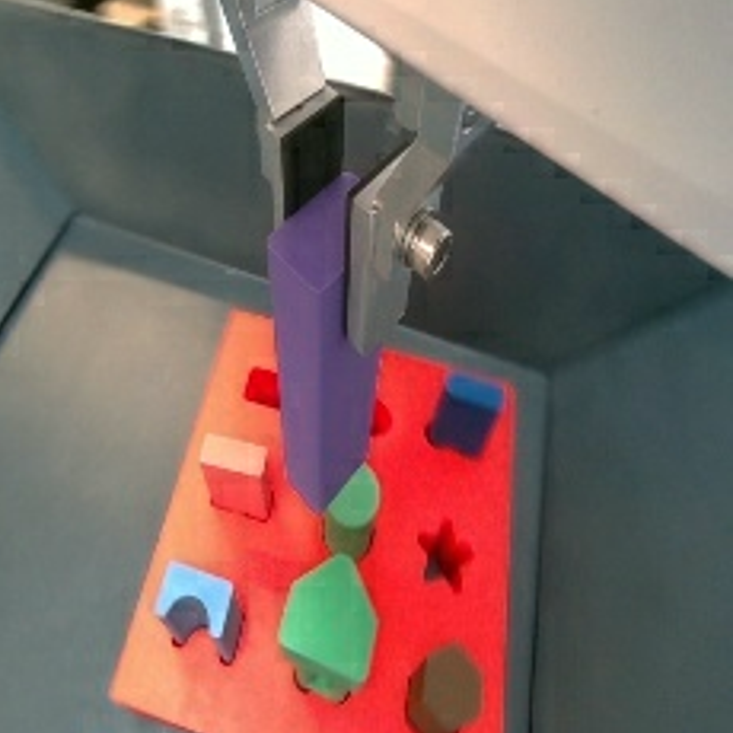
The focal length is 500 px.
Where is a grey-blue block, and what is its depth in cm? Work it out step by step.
Location: (189, 600)
Edge pixels: (160, 598), (239, 624)
Span in pixels = sqrt((239 - 160)**2 + (624 - 598)**2) = 83 px
Real span ~ 4.6 cm
Distance from the camera = focal length * real span / span in pixels = 500 * 4.6 / 83 = 27.7 cm
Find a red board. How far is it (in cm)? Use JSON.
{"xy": [253, 702], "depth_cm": 29.4}
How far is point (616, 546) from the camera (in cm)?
33.7
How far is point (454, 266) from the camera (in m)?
0.427
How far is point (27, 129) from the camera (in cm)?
48.2
